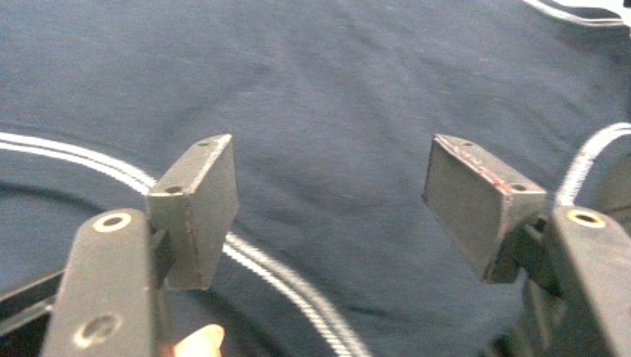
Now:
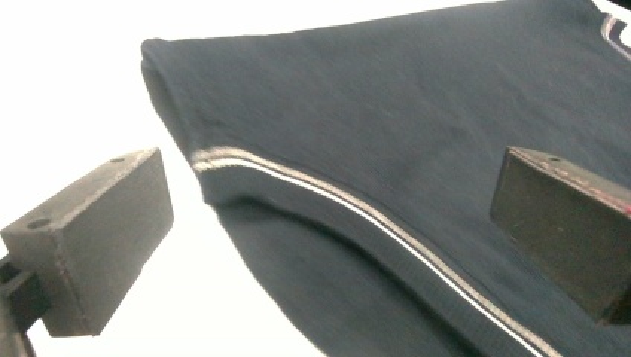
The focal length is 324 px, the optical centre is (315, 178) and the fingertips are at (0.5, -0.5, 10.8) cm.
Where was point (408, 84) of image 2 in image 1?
[220, 26]
